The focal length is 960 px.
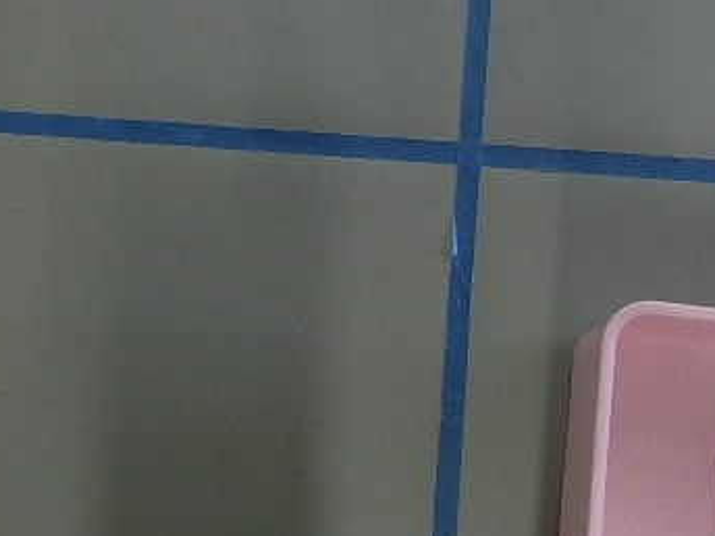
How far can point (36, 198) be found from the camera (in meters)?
0.422

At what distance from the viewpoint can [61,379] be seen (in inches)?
16.44

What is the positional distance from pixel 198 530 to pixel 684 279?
230mm

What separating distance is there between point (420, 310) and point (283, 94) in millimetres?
112

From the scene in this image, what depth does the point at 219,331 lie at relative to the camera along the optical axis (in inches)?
16.34

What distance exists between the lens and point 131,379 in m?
0.416

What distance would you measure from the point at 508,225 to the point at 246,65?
0.134m

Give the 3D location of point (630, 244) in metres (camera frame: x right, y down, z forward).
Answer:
(0.117, -0.010, 0.408)

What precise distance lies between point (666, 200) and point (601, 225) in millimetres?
30

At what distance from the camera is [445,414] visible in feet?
1.340

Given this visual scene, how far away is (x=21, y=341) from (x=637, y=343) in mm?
261

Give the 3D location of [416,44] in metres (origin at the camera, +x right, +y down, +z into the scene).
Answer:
(0.026, -0.098, 0.416)

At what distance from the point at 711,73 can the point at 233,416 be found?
25.3cm

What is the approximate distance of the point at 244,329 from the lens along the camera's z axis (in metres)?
0.415

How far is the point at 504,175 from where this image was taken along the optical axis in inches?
16.21

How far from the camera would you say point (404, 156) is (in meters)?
0.414

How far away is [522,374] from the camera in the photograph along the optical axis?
0.408m

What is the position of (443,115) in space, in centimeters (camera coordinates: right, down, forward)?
(3.8, -6.7, 41.4)
